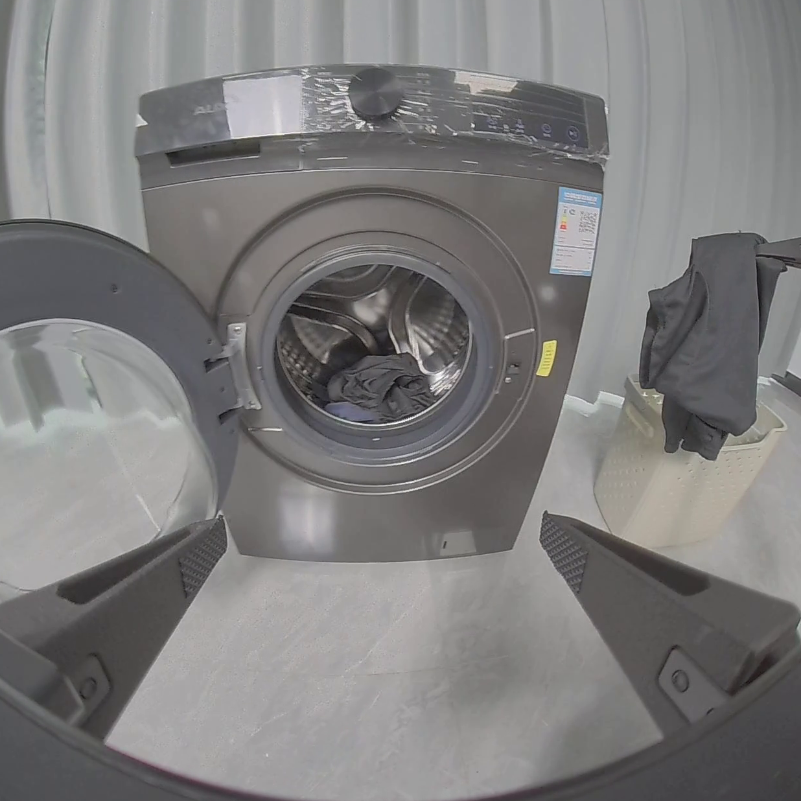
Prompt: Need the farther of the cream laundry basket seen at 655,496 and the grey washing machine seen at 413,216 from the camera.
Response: The cream laundry basket.

